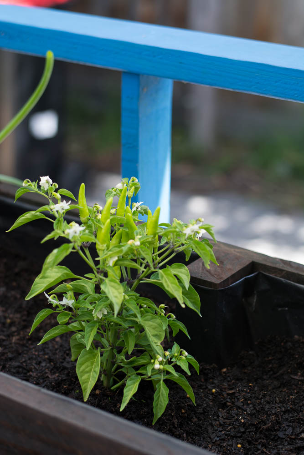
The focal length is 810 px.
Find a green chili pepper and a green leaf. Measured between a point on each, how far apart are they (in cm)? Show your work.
Green chili pepper: pixel (83, 204), depth: about 92.1 cm
Green leaf: pixel (88, 370), depth: about 90.2 cm
Offset in the image plane: about 18.5 cm
Depth offset = 92.1 - 90.2 = 1.9 cm
Total distance = sqrt(offset in the image plane^2 + depth offset^2) = sqrt(18.5^2 + 1.9^2) = 18.6 cm
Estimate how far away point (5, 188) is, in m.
1.301
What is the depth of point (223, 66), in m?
0.998
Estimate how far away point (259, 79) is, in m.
0.979
